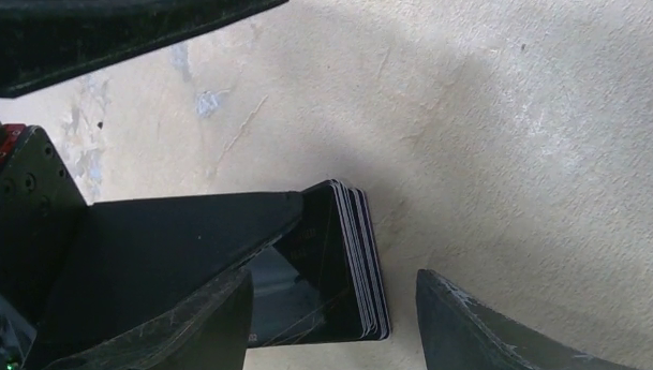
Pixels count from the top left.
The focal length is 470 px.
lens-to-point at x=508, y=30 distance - 5 inches
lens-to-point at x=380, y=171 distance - 6 inches
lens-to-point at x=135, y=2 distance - 4 inches
